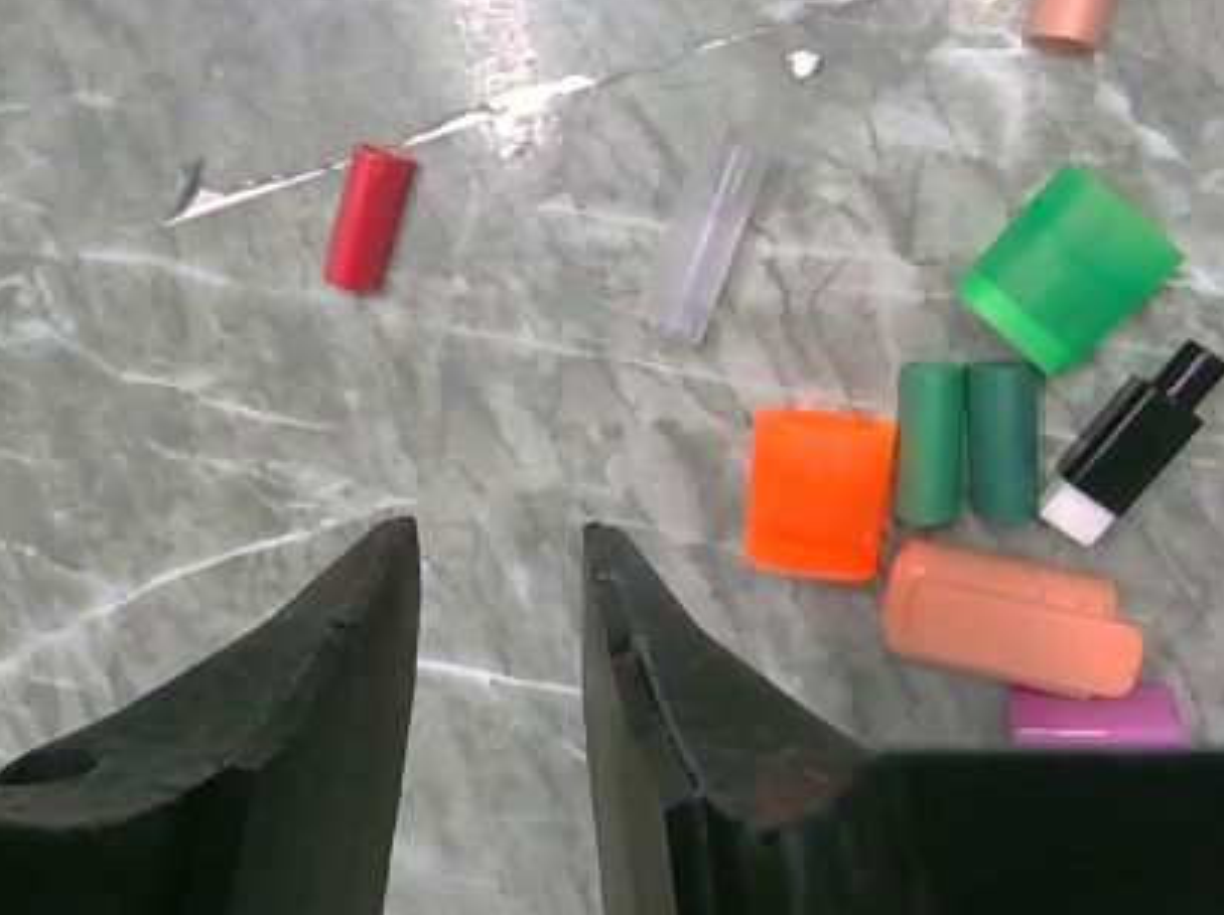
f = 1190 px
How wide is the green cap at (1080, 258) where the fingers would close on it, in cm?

approximately 3.0 centimetres

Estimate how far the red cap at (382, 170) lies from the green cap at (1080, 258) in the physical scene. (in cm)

approximately 13.7 centimetres

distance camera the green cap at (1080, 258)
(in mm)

approximately 209 millimetres

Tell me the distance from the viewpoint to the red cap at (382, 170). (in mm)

approximately 251 millimetres

